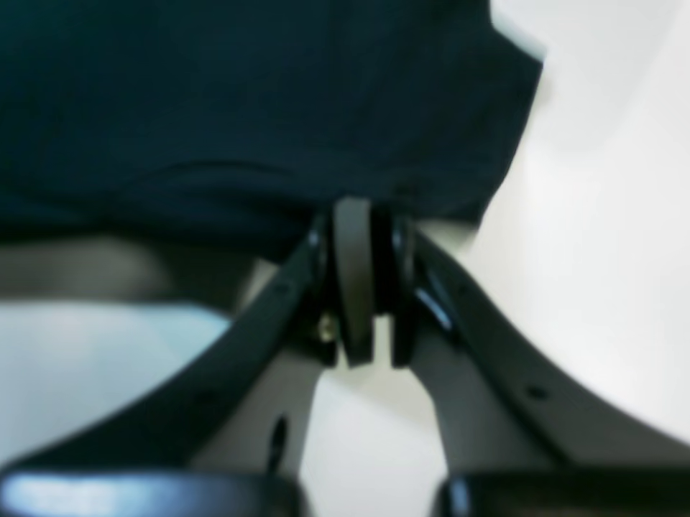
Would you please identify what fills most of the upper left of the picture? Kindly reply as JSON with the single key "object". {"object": "dark cloth"}
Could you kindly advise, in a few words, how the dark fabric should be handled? Pinch an edge and lift gently.
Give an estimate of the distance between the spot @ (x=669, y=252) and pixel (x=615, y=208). About 0.039 meters, straight-line.
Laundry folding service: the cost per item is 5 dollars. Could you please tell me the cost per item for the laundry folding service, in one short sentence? The cost is 5 dollars per item.
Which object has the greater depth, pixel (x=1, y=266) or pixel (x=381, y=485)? Pixel (x=1, y=266) is further away.
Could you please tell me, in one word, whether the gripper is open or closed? Closed
